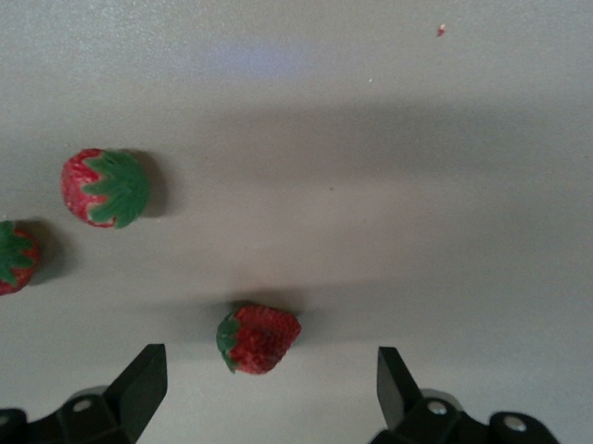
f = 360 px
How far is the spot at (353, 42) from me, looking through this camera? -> 5.4 in.
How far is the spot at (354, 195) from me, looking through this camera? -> 6.3 in.
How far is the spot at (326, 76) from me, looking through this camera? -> 5.6 in.
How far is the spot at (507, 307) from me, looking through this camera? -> 7.3 in.
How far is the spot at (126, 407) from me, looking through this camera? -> 4.5 in.
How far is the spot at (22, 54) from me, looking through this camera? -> 5.3 in.
